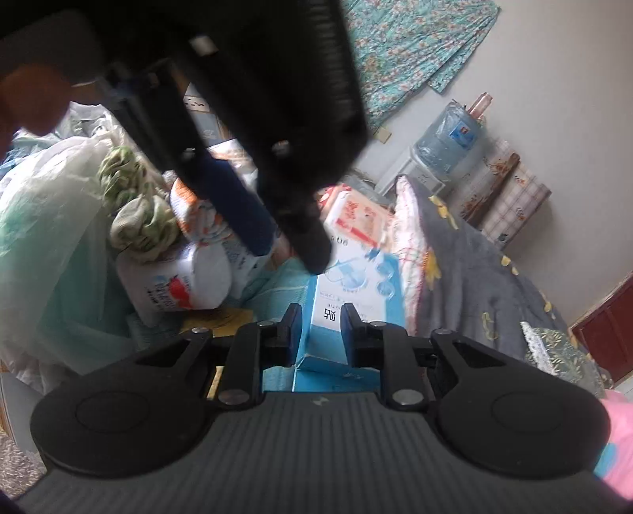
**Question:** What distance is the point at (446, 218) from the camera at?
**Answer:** Approx. 22.3 inches.

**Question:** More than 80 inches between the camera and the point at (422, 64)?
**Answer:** No.

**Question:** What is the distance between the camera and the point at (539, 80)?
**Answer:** Approx. 49.6 inches.

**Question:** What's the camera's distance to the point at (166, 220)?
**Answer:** Approx. 7.5 inches.

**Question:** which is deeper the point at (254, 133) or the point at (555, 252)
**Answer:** The point at (555, 252).

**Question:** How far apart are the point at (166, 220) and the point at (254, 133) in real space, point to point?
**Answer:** Approx. 5.6 inches.

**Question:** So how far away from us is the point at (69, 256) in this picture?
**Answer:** Approx. 5.6 inches.

